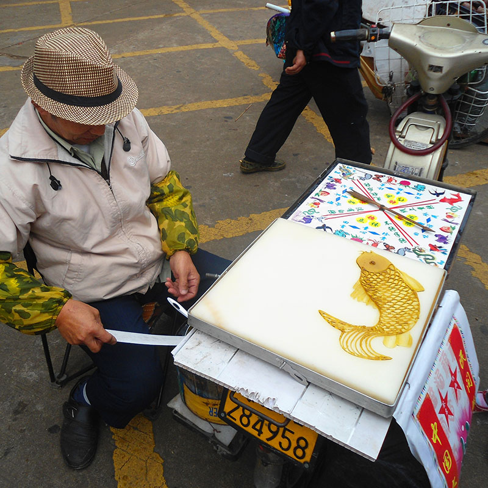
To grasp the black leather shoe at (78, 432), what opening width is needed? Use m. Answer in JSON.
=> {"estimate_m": 0.10}
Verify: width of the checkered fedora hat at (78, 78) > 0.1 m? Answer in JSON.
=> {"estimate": true}
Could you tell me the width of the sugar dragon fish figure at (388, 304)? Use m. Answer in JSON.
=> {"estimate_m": 0.20}
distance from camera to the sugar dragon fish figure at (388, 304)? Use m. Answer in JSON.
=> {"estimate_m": 1.43}
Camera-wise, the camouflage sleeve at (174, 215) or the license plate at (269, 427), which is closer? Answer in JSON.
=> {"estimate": "license plate"}
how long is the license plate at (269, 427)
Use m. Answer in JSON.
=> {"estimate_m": 0.22}
